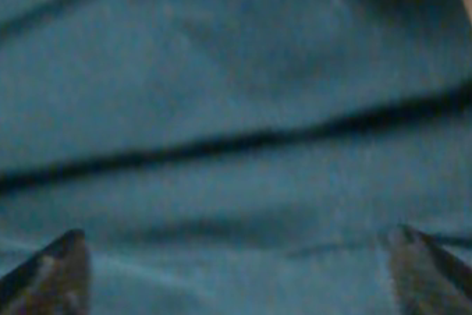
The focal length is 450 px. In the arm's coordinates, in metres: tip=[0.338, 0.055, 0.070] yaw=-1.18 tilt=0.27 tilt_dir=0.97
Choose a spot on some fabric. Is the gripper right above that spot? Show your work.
Fabric: pixel (137, 50)
Going straight down, the gripper lands at: (269, 147)
Error right in the picture ≈ -0.051 m
Error up in the picture ≈ 0.036 m
Picture right, in the arm's axes = (cos(yaw), sin(yaw)) = (cos(-1.18), sin(-1.18)) = (0.381, -0.925)
Picture up, in the arm's axes = (-sin(yaw), cos(yaw)) = (0.925, 0.381)
Move = error right × picture right + error up × picture up = -0.051 × (0.381, -0.925) + 0.036 × (0.925, 0.381) = (0.014, 0.061) m
Target = tip + move = (0.338, 0.055) + (0.014, 0.061) = (0.352, 0.116) m
Length of the move = √(0.014² + 0.061²) = 0.063 m
Lined up (within 0.02 m)? 0.063 ≥ 0.02, so no
